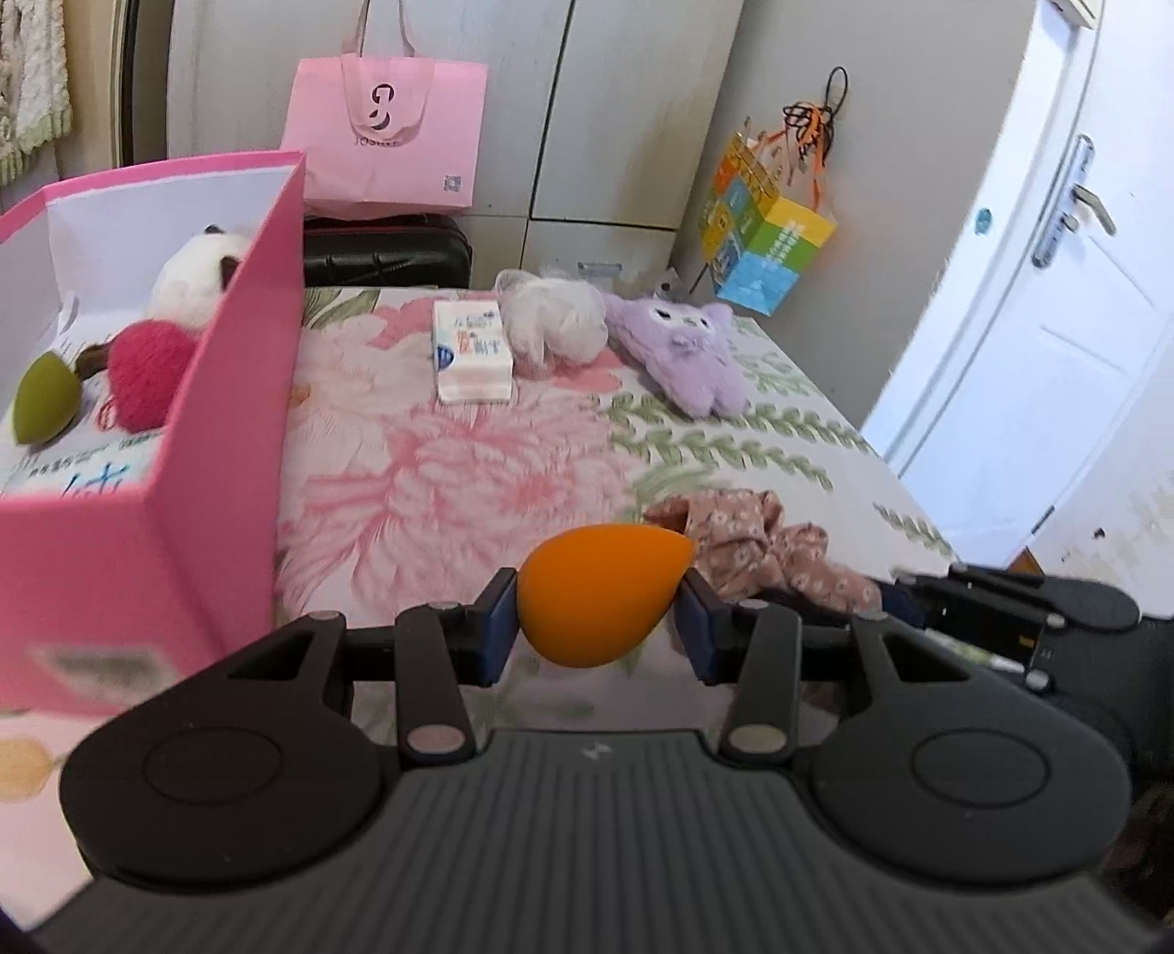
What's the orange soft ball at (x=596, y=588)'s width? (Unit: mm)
38
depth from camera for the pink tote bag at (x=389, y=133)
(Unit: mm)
680
